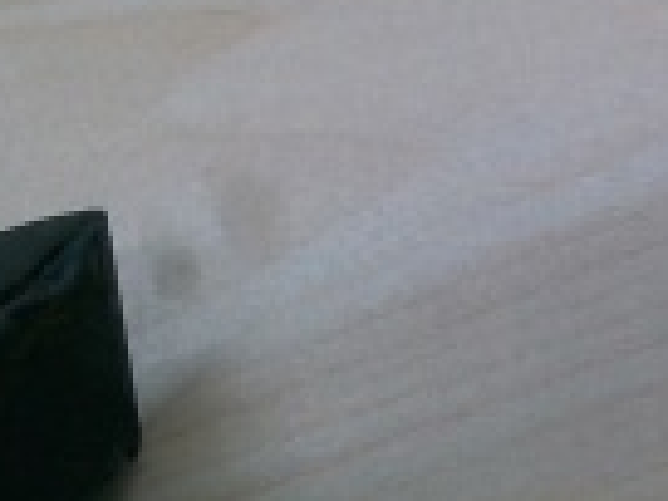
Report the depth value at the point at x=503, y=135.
~0.109 metres.
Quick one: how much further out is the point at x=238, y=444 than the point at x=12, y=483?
~0.026 metres.
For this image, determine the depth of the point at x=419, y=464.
~0.098 metres.
